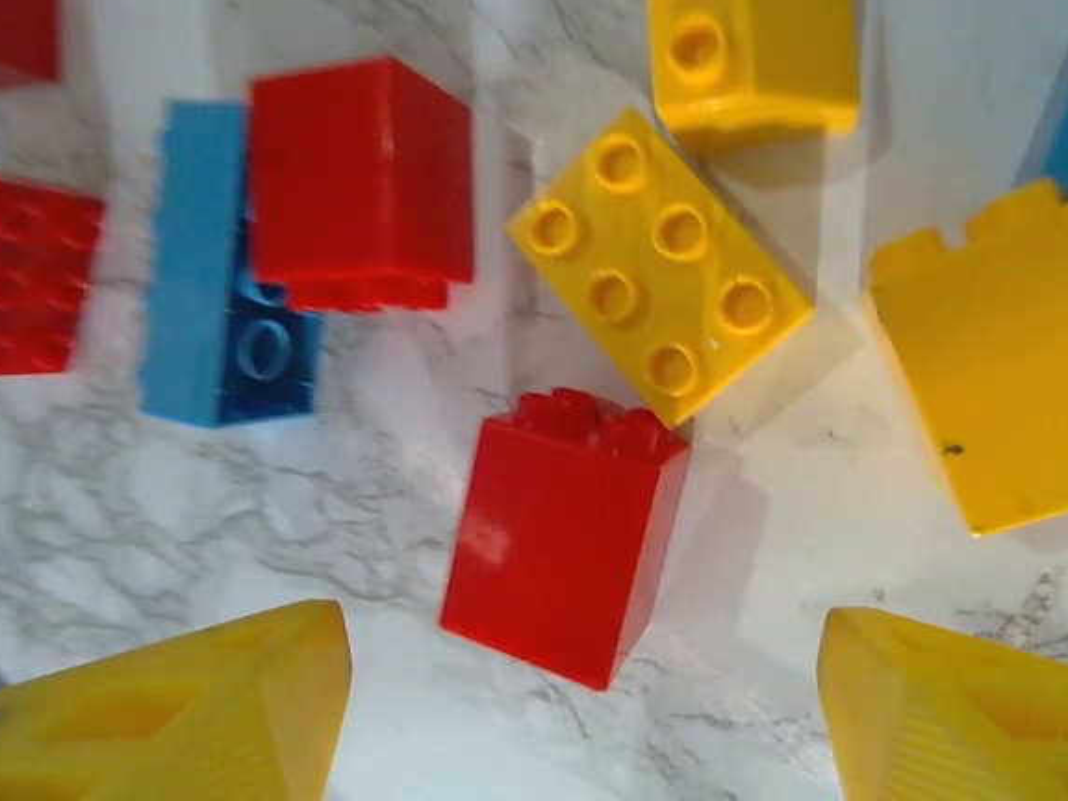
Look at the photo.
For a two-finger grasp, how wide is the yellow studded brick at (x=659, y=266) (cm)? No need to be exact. 3cm
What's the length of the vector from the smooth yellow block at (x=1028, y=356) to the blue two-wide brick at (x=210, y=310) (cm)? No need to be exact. 14cm
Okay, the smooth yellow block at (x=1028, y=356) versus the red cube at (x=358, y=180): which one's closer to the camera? the smooth yellow block
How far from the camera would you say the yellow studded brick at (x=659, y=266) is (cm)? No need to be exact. 12cm
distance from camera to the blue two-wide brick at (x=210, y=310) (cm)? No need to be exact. 14cm
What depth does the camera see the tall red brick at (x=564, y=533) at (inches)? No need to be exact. 5in
